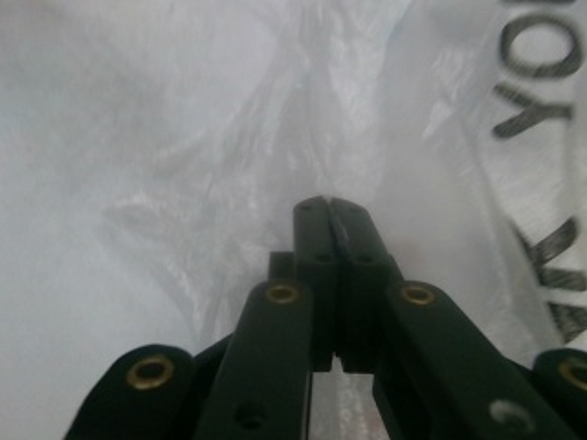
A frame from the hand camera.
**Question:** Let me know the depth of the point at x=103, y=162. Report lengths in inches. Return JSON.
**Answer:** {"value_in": 5.6}

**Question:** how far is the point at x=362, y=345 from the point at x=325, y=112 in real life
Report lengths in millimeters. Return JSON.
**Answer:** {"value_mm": 98}

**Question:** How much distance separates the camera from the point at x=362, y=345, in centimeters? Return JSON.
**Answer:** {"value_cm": 7.8}

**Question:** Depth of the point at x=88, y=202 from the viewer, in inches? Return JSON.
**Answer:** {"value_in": 5.2}

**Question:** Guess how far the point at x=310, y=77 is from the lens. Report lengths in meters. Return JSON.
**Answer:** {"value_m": 0.160}

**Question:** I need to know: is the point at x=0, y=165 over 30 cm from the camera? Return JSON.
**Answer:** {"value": false}

